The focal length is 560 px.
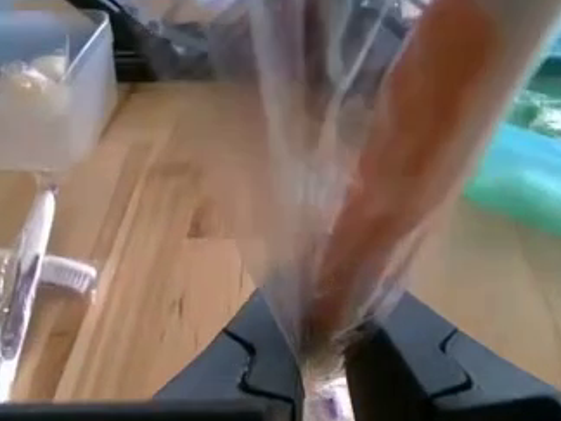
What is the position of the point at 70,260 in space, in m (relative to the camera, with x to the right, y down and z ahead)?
(-0.120, 0.028, 0.321)

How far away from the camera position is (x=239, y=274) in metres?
0.318

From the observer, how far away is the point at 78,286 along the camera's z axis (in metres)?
0.312

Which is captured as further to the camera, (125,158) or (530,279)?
(125,158)

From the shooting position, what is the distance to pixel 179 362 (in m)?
0.279

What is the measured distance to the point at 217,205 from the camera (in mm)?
360

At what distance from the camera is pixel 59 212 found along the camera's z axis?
364mm

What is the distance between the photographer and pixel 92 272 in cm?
31.8

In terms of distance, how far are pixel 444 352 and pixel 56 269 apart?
0.287 metres

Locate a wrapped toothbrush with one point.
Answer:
(437, 132)

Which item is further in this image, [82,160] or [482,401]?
[82,160]

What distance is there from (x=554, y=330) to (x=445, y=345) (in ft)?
0.800

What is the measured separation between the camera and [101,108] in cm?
42.1

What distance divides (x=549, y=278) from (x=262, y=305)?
0.872 feet

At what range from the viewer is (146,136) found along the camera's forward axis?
1.376 feet

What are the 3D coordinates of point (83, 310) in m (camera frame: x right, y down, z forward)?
(-0.106, 0.054, 0.304)

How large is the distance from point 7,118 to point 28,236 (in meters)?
0.093

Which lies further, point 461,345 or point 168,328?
point 168,328
